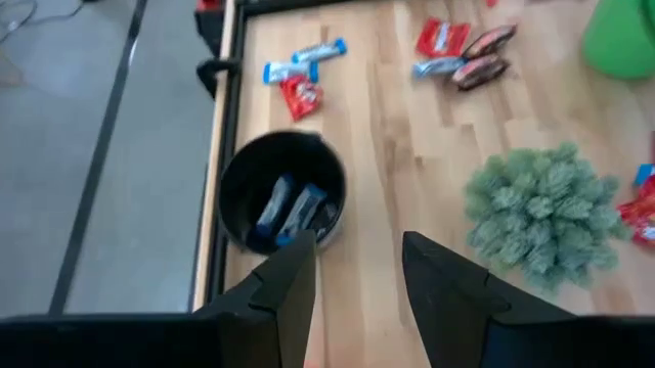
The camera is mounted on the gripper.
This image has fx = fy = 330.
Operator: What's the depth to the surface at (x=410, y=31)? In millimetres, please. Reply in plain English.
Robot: Looking through the camera, the surface at (x=410, y=31) is about 563 millimetres away.
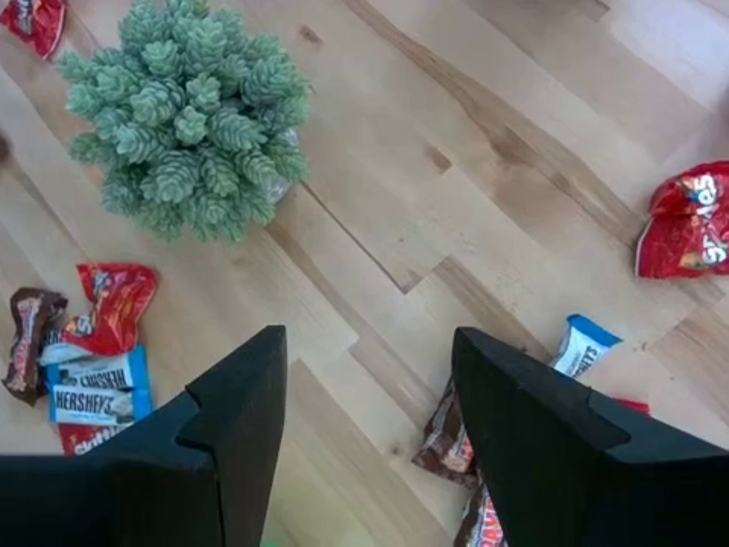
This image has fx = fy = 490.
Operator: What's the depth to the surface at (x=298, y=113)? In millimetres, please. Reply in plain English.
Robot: Looking through the camera, the surface at (x=298, y=113) is about 283 millimetres away.
